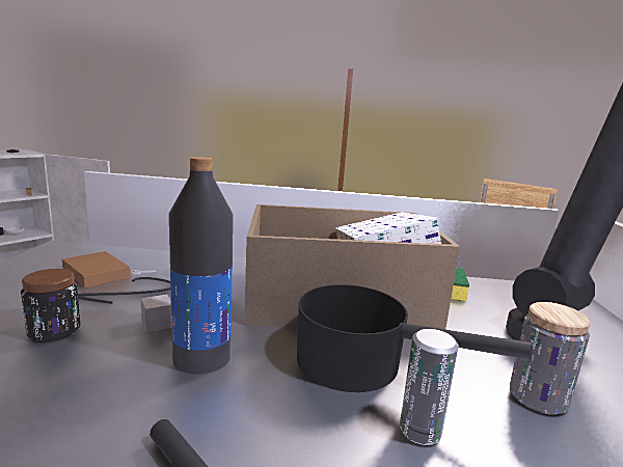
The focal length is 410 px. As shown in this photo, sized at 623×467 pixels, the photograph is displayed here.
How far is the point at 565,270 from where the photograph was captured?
70.6cm

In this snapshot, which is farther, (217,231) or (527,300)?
(527,300)

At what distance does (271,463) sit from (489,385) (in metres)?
0.358

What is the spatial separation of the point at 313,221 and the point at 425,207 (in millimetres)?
427

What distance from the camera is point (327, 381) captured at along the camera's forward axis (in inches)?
23.52

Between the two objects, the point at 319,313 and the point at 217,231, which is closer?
the point at 217,231

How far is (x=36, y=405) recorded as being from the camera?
0.530 metres

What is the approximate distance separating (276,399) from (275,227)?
0.466 metres

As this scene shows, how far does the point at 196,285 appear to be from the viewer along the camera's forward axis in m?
0.572

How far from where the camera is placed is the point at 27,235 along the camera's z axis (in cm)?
221.9

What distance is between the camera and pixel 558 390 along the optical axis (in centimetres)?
55.6

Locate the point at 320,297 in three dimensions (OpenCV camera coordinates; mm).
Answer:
(15, 110, 713)

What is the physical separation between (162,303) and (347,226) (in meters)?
0.424

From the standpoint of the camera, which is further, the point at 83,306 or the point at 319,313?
the point at 83,306

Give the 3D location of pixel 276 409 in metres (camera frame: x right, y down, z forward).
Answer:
(-0.046, 0.234, 0.550)

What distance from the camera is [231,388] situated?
585mm

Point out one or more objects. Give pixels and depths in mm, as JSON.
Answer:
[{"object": "pot", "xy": [368, 352], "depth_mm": 575}, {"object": "cube", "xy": [156, 312], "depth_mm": 710}, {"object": "bottle", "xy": [200, 273], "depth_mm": 568}]

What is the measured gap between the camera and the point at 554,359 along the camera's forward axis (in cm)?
54.7
